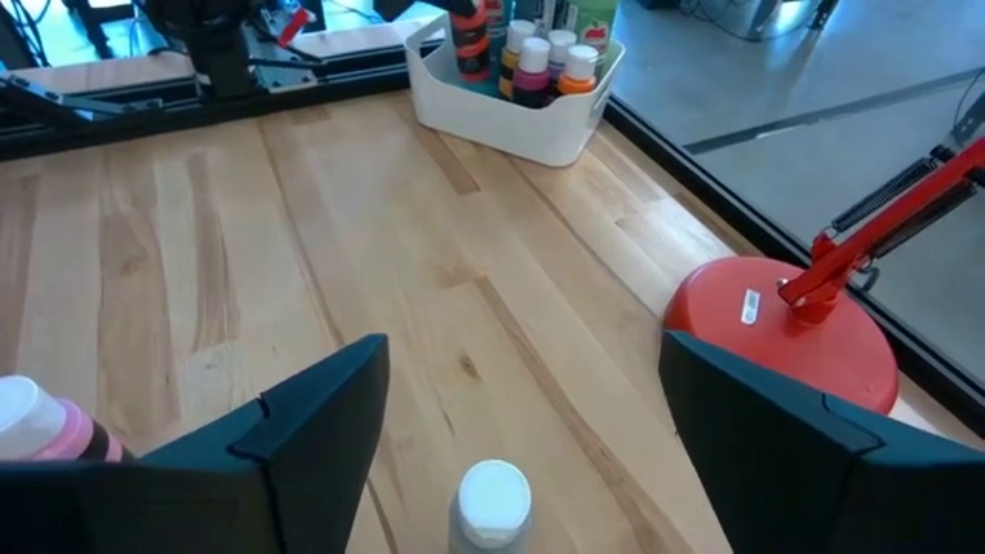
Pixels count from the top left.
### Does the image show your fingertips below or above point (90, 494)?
Above.

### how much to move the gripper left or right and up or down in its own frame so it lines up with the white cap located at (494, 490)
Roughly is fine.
1 cm to the left; 8 cm down.

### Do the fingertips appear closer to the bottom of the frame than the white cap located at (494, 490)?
No.

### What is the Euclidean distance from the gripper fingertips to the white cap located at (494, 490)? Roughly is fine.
Approximately 10 cm.

